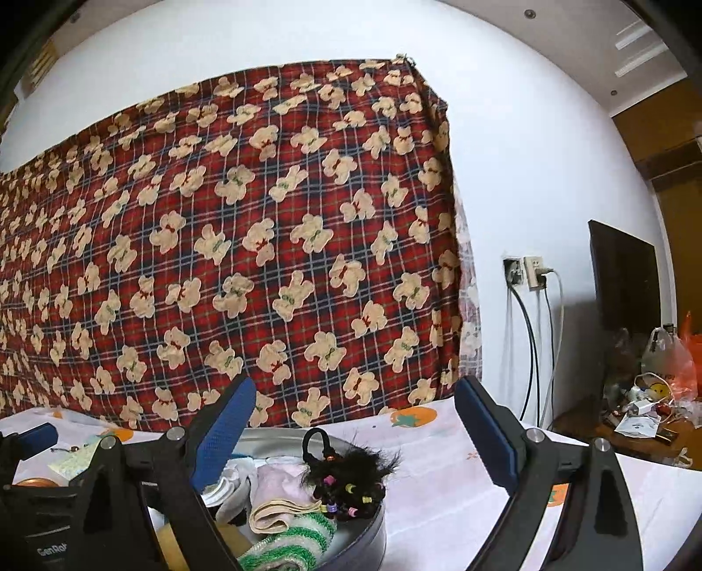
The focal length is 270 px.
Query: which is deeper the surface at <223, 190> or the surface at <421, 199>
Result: The surface at <421, 199>
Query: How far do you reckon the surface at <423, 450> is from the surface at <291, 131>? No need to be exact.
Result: 63 centimeters
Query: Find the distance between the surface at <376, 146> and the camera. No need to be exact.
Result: 50 centimeters
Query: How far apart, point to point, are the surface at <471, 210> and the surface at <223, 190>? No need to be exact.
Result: 57 centimeters
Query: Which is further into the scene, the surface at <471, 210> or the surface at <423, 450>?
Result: The surface at <471, 210>
